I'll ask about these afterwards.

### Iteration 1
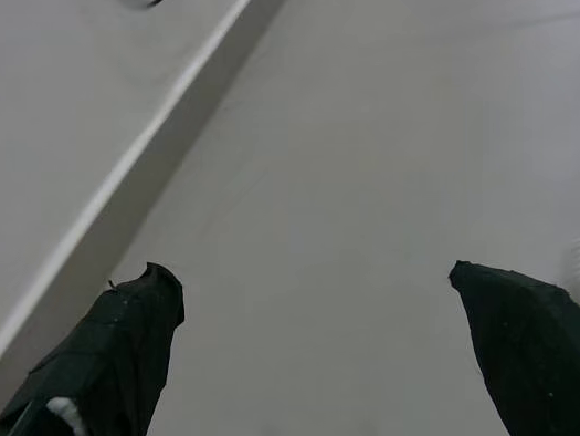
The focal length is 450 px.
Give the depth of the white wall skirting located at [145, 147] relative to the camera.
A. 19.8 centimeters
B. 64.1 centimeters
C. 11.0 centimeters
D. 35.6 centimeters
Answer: B
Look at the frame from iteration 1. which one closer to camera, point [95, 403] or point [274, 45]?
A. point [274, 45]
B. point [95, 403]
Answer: B
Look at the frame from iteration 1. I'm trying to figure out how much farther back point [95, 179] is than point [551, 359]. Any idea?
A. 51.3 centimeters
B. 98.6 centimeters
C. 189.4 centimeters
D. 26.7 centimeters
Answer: A

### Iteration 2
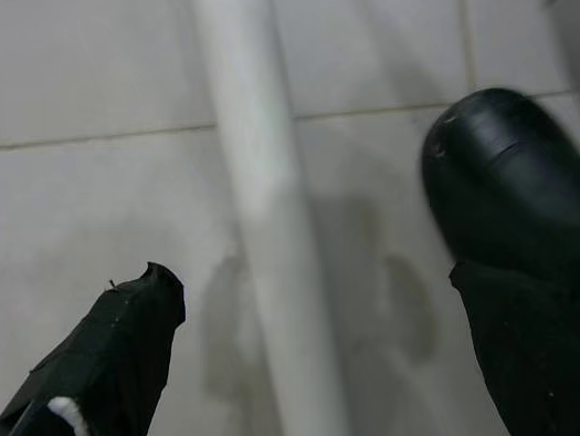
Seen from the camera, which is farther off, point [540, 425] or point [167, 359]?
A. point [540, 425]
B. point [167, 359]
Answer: B
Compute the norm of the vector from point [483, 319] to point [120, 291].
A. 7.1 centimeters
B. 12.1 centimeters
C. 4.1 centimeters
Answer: A
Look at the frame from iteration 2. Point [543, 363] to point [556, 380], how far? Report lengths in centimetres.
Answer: 0.3 centimeters.
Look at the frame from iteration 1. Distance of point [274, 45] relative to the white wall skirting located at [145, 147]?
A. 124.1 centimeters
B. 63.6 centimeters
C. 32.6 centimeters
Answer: C
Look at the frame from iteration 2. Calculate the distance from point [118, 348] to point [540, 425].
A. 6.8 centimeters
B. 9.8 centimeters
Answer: A
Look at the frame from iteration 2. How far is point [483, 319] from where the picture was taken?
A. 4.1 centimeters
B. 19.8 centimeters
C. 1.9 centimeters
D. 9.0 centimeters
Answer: D
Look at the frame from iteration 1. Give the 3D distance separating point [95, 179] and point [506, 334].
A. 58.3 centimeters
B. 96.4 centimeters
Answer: A
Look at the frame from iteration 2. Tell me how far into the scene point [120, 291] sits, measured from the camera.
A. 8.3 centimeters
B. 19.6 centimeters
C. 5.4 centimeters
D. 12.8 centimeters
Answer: A
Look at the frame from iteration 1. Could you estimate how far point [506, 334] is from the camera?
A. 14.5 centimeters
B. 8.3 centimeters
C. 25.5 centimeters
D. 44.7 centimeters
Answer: B
